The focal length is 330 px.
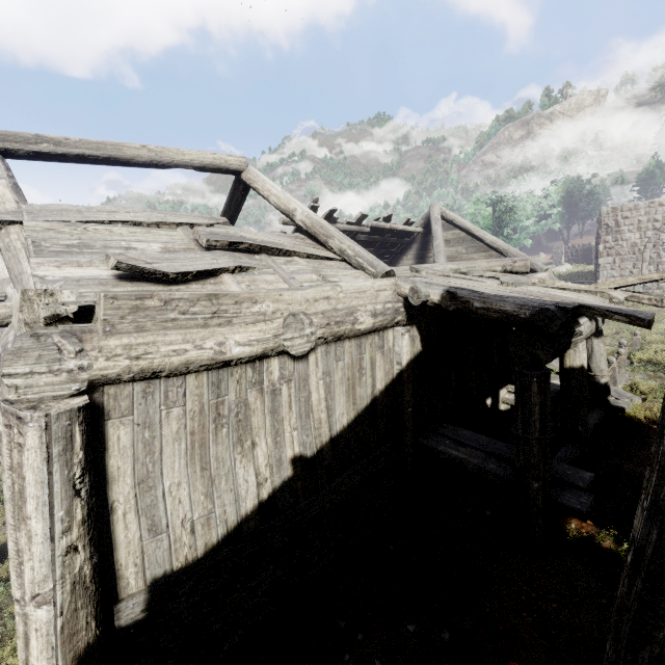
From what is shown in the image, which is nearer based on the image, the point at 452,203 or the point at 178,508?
the point at 178,508

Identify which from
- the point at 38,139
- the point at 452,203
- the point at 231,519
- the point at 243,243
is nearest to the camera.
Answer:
the point at 231,519

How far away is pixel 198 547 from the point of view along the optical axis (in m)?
3.60

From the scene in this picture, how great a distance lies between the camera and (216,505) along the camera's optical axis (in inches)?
147

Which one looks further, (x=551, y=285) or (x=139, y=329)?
(x=551, y=285)

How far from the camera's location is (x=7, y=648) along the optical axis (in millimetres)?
4785

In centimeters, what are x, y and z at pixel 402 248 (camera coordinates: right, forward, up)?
(340, 1611, 405)

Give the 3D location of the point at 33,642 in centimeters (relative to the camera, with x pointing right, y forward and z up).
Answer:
(-226, 252, -235)

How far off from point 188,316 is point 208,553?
2612mm

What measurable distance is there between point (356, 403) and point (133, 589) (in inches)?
133

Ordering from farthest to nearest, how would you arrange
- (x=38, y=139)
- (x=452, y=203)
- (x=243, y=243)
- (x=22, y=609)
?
(x=452, y=203), (x=38, y=139), (x=243, y=243), (x=22, y=609)

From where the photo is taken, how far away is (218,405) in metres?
3.73

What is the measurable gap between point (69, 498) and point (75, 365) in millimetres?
1052

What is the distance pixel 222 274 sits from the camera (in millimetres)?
4215

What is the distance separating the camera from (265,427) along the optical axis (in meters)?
4.14

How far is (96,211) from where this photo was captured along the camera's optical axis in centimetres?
443

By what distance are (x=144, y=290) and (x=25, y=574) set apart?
8.18 ft

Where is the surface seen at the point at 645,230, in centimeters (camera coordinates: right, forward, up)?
(1780, 1889, 581)

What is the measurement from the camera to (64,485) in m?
2.61

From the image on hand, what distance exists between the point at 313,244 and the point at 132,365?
4.35 metres

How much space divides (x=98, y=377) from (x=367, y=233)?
11.7 metres

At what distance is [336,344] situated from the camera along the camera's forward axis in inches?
195

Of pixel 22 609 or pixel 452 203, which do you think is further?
pixel 452 203
